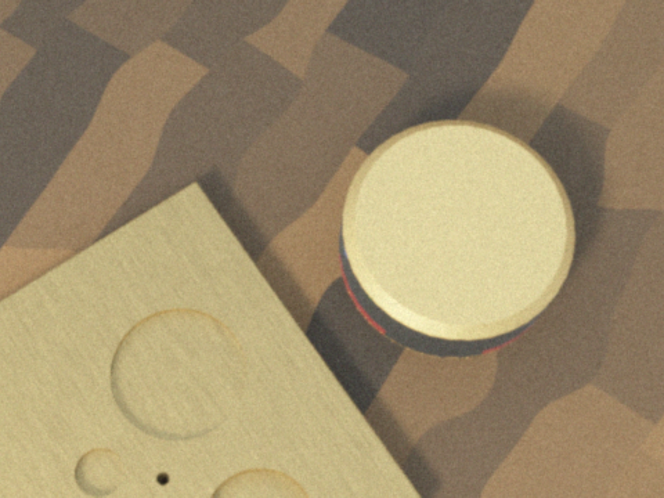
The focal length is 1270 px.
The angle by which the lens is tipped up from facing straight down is 19 deg.
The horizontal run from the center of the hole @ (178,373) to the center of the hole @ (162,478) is 3.8 centimetres.
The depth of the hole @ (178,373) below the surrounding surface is 0.4 centimetres.
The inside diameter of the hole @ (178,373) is 4.9 centimetres.
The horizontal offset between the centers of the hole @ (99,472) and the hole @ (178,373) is 4.4 centimetres.
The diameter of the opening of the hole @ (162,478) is 0.5 centimetres.
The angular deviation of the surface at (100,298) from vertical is 90 deg.
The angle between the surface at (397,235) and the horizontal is 0 deg.
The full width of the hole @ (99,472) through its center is 1.7 centimetres.
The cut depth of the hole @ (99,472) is 0.4 centimetres.
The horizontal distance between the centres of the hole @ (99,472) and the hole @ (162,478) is 2.2 centimetres.
